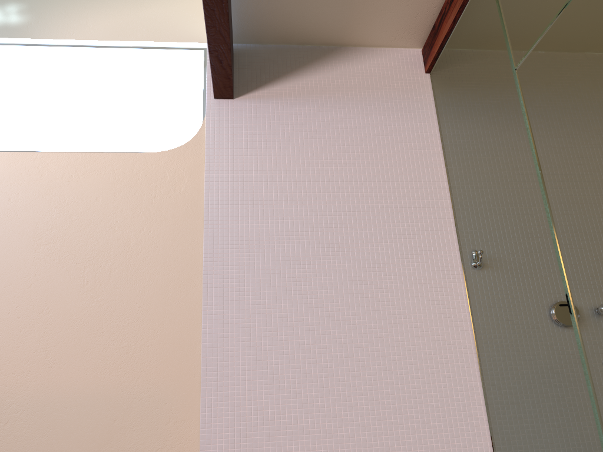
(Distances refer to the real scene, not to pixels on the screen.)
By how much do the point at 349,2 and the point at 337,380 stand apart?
1626 mm

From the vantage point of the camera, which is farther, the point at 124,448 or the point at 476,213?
the point at 476,213

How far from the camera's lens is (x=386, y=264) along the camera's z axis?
7.08 ft

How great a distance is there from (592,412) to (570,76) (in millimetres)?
912

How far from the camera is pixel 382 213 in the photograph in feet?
7.34

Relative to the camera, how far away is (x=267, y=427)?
191 centimetres

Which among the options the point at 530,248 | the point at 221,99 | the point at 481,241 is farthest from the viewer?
the point at 221,99

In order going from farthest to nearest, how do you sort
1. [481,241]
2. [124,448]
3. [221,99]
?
[221,99], [481,241], [124,448]

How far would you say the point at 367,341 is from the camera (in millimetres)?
2041

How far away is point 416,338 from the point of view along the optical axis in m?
2.06

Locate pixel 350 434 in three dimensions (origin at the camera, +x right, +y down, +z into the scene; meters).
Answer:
(0.18, 0.69, 1.93)

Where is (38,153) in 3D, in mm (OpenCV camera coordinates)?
(-1110, -395, 2203)

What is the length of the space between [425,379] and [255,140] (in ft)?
4.05

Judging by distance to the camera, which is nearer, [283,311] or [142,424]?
[142,424]

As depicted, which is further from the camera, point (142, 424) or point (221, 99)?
point (221, 99)

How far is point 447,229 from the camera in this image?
7.34 ft

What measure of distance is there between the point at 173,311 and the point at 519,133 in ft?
4.56

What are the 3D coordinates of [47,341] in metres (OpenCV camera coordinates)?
(-0.94, 0.35, 1.93)

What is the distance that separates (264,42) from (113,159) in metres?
0.93

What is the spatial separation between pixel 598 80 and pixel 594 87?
21 millimetres

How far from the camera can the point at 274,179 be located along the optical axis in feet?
7.38

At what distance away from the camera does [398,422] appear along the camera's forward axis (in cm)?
196

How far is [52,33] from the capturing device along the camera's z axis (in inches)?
96.6
